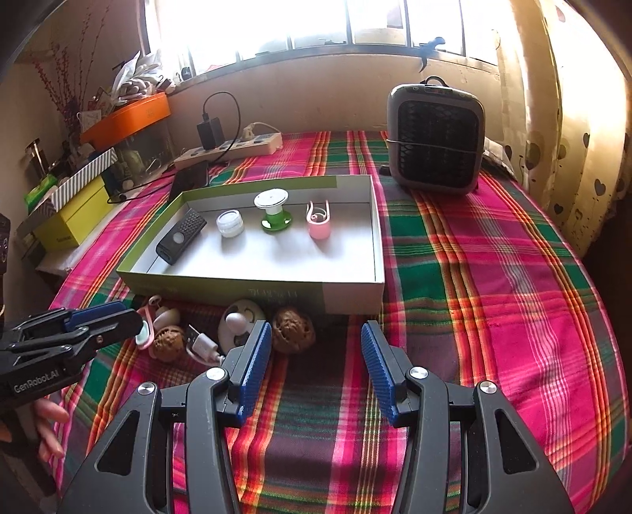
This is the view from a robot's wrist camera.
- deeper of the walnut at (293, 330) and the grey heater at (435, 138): The grey heater
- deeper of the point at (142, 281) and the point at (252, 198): The point at (252, 198)
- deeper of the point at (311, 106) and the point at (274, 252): The point at (311, 106)
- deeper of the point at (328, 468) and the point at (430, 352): The point at (430, 352)
